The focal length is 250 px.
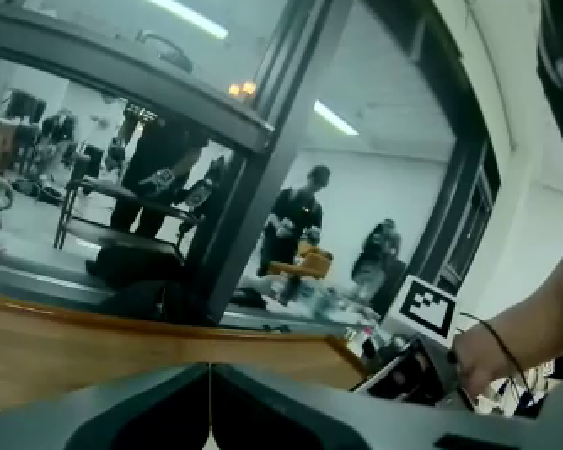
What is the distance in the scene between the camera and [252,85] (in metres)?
0.790

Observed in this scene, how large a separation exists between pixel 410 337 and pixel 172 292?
581mm

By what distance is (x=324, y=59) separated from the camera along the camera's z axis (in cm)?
74.4

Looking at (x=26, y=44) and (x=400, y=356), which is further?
(x=26, y=44)

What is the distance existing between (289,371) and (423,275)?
1919 millimetres

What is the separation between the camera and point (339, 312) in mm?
1680

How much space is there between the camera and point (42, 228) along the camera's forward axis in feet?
2.883

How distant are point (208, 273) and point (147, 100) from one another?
1.758 feet

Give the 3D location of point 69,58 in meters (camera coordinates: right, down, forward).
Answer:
(-0.429, -0.388, 0.377)

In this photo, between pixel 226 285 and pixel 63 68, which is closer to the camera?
pixel 63 68

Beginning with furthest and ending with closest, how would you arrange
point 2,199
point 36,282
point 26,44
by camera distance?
point 2,199 > point 36,282 > point 26,44

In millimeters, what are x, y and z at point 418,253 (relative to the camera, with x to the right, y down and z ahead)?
(1073, 206, 1973)

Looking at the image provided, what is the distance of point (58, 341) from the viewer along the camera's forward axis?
0.178 m

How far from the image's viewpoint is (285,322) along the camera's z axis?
4.144 ft

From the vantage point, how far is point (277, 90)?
0.722 m

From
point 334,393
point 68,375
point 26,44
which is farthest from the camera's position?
point 26,44

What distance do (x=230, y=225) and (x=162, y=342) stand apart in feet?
1.681

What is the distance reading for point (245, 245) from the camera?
2.482 feet

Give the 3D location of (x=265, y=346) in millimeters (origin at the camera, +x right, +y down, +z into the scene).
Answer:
(-20, 206, 408)

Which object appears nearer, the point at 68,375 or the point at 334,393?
the point at 334,393

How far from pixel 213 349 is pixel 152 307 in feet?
1.090

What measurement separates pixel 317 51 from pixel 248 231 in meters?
0.589

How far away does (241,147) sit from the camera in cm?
71.5
